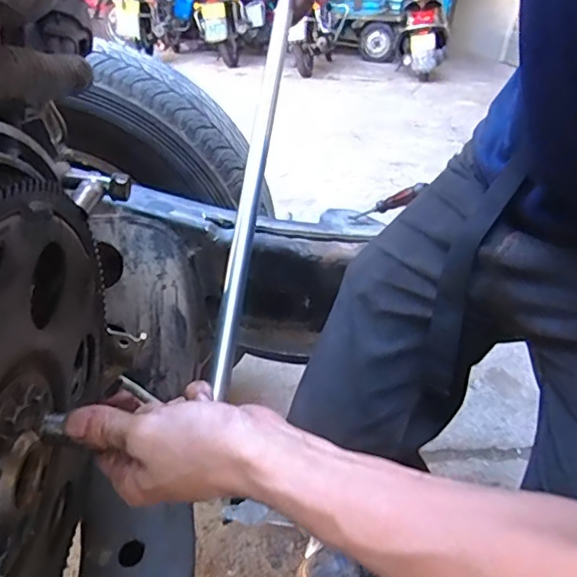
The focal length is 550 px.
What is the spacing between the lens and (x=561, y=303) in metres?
0.41

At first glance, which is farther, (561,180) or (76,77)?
(561,180)

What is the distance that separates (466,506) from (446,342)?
0.838 feet

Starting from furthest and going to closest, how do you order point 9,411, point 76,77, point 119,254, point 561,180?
point 119,254, point 561,180, point 9,411, point 76,77

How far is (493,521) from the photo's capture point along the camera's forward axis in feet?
0.84

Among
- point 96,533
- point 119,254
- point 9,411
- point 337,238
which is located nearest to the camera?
point 9,411

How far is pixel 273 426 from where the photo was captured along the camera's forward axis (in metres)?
0.32

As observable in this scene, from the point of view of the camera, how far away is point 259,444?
0.972 feet

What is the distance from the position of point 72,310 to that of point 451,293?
1.055 ft

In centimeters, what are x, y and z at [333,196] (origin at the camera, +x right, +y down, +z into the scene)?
(24.0, -48.6, 289.9)

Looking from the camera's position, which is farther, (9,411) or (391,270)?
(391,270)

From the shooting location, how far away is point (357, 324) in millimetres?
566

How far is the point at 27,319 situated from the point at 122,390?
27.3 centimetres

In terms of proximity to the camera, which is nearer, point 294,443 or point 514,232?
point 294,443

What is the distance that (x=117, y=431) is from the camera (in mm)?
306

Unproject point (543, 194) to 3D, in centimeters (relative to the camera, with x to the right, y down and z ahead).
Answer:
(21.0, -7.7, 45.0)

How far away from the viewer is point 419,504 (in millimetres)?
270

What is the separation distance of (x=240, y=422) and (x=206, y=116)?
2.388 feet

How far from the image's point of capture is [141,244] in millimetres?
613

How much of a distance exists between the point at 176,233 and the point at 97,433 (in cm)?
32.9

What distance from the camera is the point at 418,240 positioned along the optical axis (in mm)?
549

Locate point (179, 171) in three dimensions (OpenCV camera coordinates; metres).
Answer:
(-0.180, -0.192, 0.898)

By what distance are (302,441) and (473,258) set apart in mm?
254
